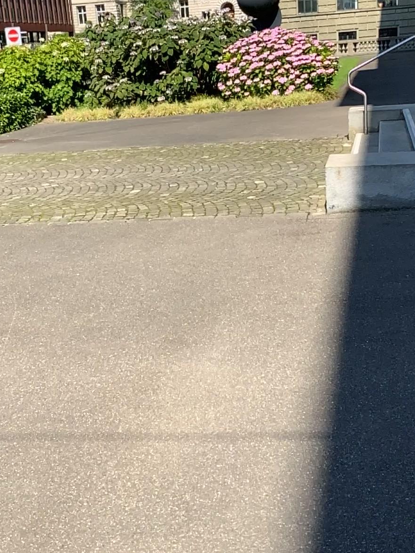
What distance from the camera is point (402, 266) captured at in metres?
4.78

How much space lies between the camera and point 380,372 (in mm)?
3431

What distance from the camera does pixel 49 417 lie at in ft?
10.8

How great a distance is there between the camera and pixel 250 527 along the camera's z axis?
2477 mm

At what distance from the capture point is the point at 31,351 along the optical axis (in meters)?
3.98

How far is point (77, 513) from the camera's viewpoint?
2.62 meters

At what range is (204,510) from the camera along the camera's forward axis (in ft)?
8.50

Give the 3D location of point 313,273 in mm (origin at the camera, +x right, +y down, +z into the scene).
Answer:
(683, -19, 4815)

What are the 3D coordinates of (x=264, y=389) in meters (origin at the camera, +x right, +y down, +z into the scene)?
(0.26, 0.50, 3.39)

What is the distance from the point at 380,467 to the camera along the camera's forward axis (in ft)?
8.91

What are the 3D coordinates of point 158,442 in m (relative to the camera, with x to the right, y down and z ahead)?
(-0.19, 0.66, 3.05)

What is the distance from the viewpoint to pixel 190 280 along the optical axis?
16.2 ft
